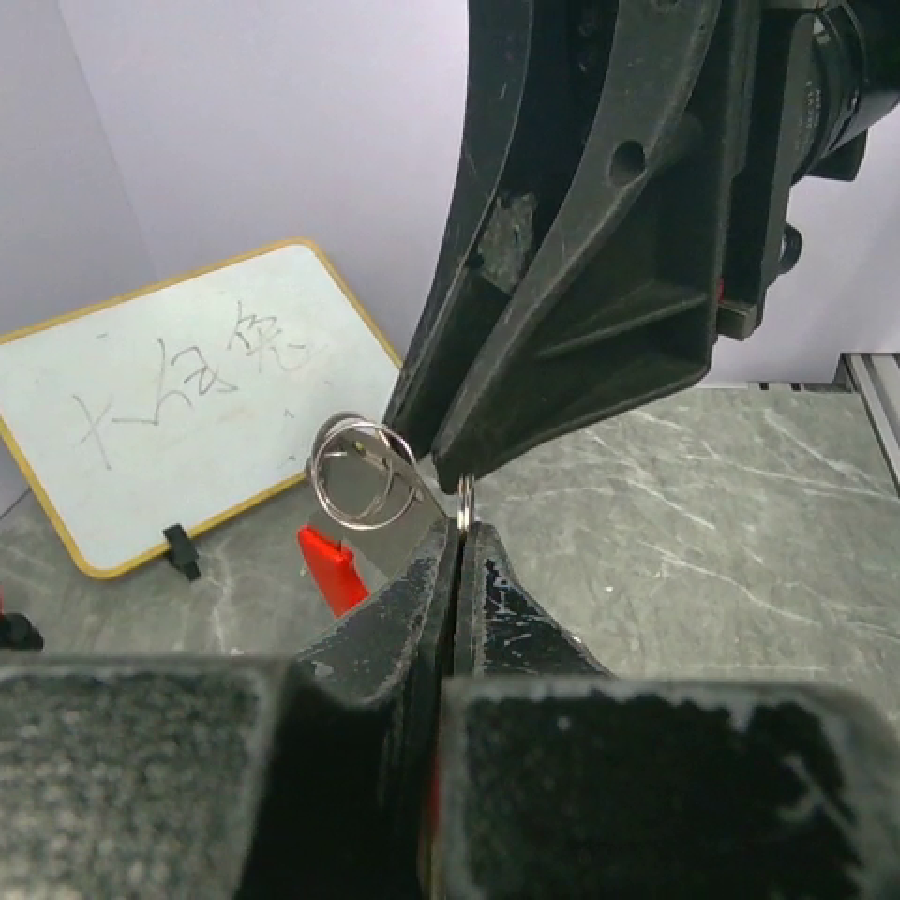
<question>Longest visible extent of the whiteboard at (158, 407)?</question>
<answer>29.7 centimeters</answer>
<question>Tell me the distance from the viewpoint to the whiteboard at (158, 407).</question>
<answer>57.1 centimeters</answer>
